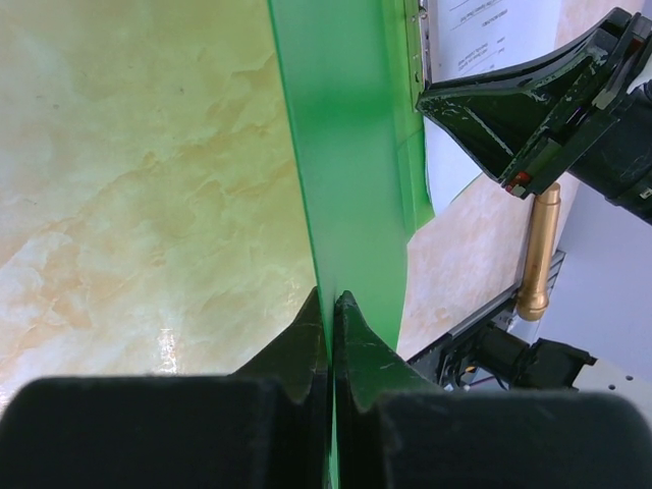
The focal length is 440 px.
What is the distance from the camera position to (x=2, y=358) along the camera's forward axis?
0.187 metres

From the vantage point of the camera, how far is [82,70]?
167 millimetres

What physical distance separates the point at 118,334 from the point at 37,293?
47 mm

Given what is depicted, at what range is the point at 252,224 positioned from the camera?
0.843 ft

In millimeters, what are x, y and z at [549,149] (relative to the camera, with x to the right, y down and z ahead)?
(129, -55, 251)

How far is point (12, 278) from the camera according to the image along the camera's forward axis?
17.8 cm

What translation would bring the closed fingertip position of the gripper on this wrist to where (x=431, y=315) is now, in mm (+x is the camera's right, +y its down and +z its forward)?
(117, 60, 343)

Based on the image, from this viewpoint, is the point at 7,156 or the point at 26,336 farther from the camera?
the point at 26,336

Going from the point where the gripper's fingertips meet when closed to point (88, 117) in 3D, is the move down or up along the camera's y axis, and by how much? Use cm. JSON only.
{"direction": "up", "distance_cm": 7.0}

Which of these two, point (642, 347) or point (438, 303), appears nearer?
point (438, 303)

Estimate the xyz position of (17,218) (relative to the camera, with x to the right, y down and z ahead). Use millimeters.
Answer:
(-120, -10, 171)

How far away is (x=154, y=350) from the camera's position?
0.795ft

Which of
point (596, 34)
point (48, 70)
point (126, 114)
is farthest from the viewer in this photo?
point (596, 34)

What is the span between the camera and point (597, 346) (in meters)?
0.814

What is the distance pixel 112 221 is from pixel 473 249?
402mm

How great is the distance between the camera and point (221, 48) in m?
0.202

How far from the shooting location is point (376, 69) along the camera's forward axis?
0.268m

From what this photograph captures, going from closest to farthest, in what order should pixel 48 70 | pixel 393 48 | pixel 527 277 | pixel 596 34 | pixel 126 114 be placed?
pixel 48 70 < pixel 126 114 < pixel 596 34 < pixel 393 48 < pixel 527 277

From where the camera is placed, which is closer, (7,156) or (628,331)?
(7,156)

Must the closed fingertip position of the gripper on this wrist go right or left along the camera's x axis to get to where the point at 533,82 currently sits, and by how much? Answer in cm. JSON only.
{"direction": "right", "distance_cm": 11.6}

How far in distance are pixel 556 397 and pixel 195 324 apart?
0.244 m

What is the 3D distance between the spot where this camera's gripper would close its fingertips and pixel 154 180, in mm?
110

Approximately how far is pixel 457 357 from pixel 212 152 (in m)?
0.460

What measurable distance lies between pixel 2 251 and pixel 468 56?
12.81 inches

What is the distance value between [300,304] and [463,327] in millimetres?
327

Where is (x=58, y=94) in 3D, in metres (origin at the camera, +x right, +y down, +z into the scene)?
(-0.100, -0.056, 0.165)

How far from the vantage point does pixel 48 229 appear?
0.592 ft
